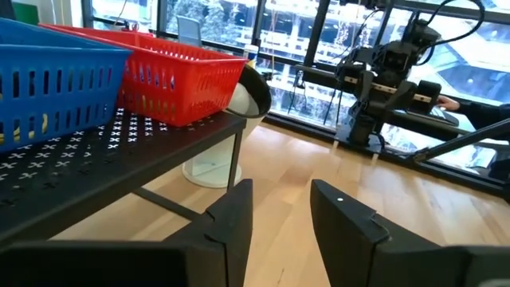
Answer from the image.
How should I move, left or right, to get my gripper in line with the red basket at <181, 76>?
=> left
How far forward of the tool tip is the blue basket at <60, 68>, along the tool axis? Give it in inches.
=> 2.1 inches
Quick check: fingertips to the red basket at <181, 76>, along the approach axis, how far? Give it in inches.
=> 3.9 inches
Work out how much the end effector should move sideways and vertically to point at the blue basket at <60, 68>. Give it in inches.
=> 4.8 inches left, then 1.9 inches up
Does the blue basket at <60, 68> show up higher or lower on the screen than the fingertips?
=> higher
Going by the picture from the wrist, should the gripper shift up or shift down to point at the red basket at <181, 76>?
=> up
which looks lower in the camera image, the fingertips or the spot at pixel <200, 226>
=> the spot at pixel <200, 226>
